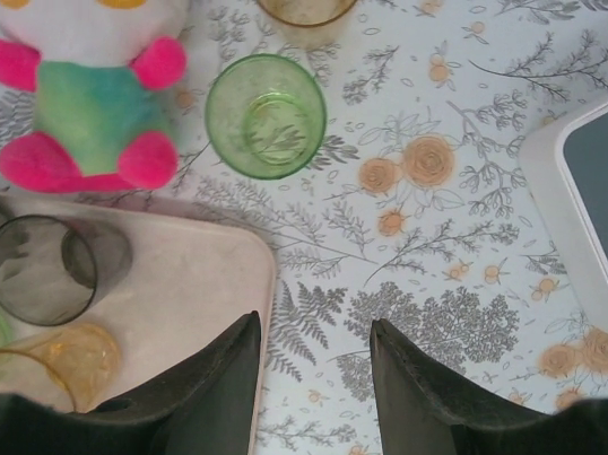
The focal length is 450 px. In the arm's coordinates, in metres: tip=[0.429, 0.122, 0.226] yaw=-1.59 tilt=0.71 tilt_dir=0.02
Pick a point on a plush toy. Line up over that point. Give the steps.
Plush toy: pixel (97, 59)
Where the gripper would land: (325, 251)
Offset right in the image ≈ -0.139 m
Offset up in the image ≈ 0.125 m
Image right, in the arm's axes = (cos(yaw), sin(yaw)) = (cos(-1.59), sin(-1.59)) = (-0.019, -1.000)
Image up, in the arm's axes = (-sin(yaw), cos(yaw)) = (1.000, -0.019)
Move = offset right × image right + offset up × image up = -0.139 × (-0.019, -1.000) + 0.125 × (1.000, -0.019) = (0.128, 0.137) m
Target = tip + move = (0.429, 0.122) + (0.128, 0.137) = (0.557, 0.259) m
Distance to move = √(0.128² + 0.137²) = 0.187 m
Already lined up (within 0.02 m)? 0.187 ≥ 0.02, so no
